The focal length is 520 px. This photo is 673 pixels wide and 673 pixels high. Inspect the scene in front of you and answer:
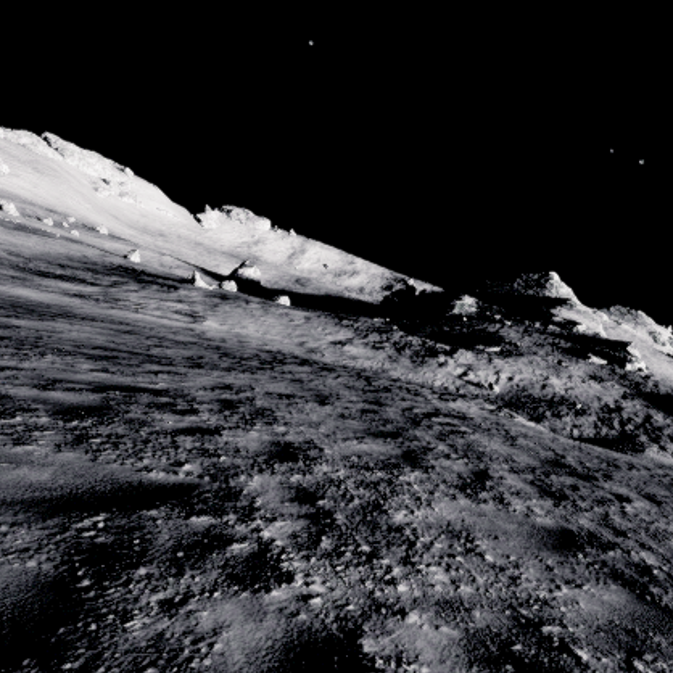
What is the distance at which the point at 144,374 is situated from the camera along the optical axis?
29.3ft

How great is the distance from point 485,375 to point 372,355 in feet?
24.0

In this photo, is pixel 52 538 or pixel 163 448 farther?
pixel 163 448

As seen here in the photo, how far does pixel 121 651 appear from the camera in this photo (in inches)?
77.9

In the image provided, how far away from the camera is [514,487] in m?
7.12

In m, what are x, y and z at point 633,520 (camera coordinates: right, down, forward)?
(4.22, 2.63, 6.76)

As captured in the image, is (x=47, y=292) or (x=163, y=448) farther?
(x=47, y=292)

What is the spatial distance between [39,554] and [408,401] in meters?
13.1

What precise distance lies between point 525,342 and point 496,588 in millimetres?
49863

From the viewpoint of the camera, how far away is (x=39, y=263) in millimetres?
30905

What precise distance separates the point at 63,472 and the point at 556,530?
4.69 metres

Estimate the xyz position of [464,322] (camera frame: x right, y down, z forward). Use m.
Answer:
(14.69, -1.35, 57.03)

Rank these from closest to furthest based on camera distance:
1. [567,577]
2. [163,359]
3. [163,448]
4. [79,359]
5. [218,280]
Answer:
[567,577]
[163,448]
[79,359]
[163,359]
[218,280]

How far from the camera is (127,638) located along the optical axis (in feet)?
6.79

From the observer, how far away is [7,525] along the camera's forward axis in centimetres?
283

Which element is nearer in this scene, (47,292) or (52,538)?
(52,538)

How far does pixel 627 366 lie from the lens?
46.6 m

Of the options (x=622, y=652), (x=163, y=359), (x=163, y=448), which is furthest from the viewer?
(x=163, y=359)

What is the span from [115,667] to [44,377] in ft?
18.8

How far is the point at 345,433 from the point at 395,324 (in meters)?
46.2

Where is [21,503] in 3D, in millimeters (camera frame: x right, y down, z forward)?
(-1778, 970, 3128)

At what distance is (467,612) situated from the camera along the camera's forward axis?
2929mm

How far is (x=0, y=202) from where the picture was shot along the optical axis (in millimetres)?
66814
